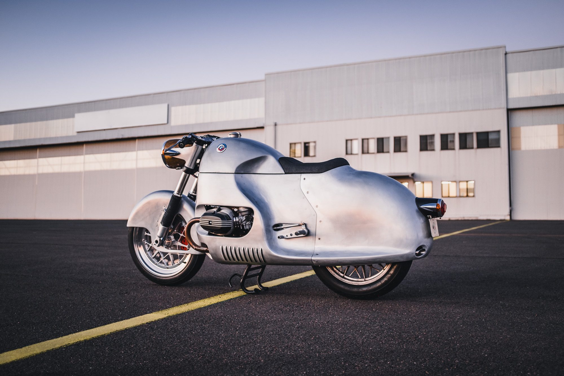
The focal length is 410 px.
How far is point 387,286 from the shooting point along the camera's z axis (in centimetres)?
323

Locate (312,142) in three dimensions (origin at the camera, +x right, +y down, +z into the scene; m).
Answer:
(2.18, -3.26, 29.38)

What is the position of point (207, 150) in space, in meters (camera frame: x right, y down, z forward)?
(-0.68, -0.34, 3.71)

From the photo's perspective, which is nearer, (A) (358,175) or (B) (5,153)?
(A) (358,175)

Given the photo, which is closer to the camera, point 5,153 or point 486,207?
point 486,207

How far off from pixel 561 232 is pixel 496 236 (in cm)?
360

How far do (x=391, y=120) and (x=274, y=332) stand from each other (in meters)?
26.7

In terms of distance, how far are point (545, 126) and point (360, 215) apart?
2724cm

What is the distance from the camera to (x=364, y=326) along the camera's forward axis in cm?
267

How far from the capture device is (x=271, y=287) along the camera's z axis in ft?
13.1

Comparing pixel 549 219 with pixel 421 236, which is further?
pixel 549 219

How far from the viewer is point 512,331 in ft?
8.39

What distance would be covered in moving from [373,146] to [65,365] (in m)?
27.4

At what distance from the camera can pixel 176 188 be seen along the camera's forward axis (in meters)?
3.98

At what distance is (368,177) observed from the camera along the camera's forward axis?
10.9 feet

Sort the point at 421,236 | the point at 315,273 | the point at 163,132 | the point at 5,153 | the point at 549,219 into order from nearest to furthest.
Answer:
the point at 421,236
the point at 315,273
the point at 549,219
the point at 163,132
the point at 5,153

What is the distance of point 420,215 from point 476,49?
27122 millimetres

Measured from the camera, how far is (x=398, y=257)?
309 centimetres

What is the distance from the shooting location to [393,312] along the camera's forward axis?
3.03 metres

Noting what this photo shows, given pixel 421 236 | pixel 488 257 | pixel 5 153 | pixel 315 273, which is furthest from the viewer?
pixel 5 153

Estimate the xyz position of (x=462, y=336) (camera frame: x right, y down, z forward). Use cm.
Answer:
(108, 89, 246)

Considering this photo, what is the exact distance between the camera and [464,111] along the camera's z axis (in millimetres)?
26359

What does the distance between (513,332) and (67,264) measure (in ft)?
17.8
